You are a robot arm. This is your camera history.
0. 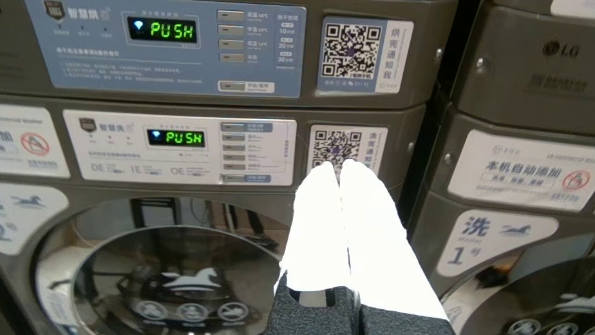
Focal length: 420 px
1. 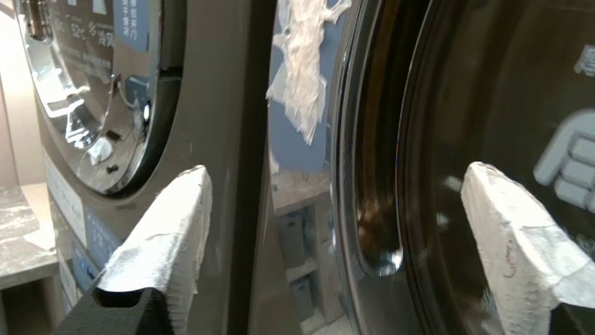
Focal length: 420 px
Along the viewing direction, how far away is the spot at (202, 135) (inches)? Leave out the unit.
16.0
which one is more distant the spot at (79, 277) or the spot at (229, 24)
spot at (79, 277)
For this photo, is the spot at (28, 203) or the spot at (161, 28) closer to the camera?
spot at (161, 28)
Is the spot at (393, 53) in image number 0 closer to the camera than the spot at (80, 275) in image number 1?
Yes
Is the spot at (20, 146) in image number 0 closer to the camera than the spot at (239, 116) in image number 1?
No
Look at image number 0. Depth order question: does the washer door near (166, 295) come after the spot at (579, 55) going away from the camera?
Yes
